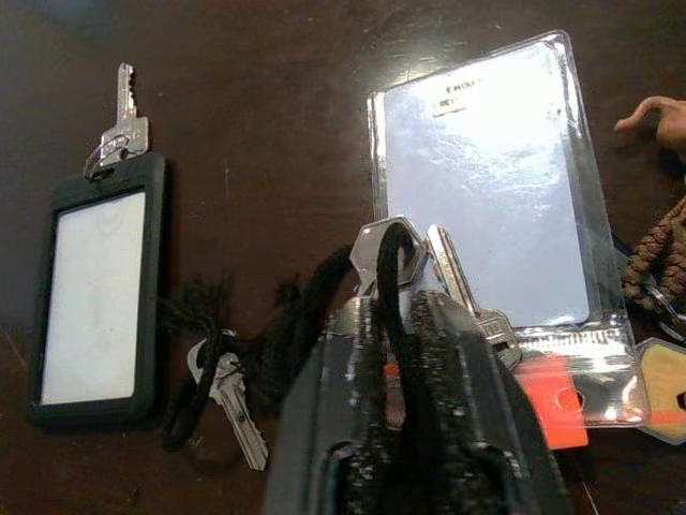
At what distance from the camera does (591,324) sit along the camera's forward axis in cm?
10.7

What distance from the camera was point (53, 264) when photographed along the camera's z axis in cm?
18.7

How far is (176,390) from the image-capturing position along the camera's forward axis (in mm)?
152

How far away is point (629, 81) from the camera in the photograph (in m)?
0.12

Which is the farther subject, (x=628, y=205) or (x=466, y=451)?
(x=628, y=205)

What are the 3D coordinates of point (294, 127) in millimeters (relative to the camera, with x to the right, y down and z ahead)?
(-19, -49, 159)

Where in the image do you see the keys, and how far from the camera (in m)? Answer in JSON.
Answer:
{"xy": [402, 251], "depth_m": 0.125}

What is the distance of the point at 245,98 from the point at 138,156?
52 mm

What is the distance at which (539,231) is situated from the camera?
4.51 inches

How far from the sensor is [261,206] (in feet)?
0.51

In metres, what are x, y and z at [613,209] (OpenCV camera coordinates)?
(0.069, -0.014, 0.113)

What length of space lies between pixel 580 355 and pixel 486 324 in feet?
0.07

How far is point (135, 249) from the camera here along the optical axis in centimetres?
16.8

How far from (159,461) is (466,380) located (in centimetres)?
12.8

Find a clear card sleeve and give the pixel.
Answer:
(500, 181)

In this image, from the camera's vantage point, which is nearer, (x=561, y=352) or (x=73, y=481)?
(x=561, y=352)

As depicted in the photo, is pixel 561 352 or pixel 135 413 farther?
pixel 135 413

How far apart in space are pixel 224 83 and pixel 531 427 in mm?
167

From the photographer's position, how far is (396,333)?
101 mm
